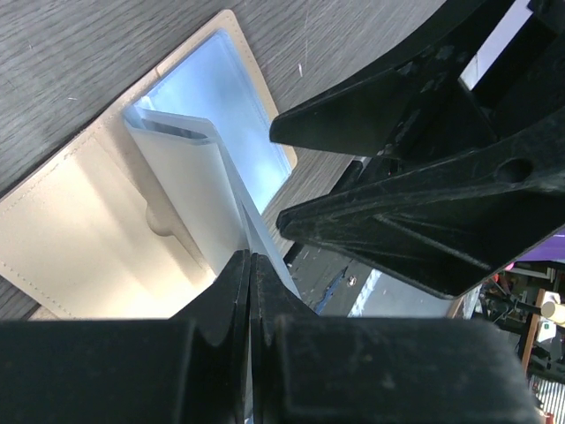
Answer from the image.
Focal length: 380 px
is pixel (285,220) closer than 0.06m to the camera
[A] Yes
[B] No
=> B
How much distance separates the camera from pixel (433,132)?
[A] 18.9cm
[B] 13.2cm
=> A
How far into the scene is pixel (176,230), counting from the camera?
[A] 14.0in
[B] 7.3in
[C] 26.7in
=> B
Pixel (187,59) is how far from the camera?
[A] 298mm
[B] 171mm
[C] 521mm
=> B
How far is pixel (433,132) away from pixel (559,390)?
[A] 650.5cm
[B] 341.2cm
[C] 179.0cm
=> B
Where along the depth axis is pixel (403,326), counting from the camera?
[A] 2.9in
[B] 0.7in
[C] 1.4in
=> C
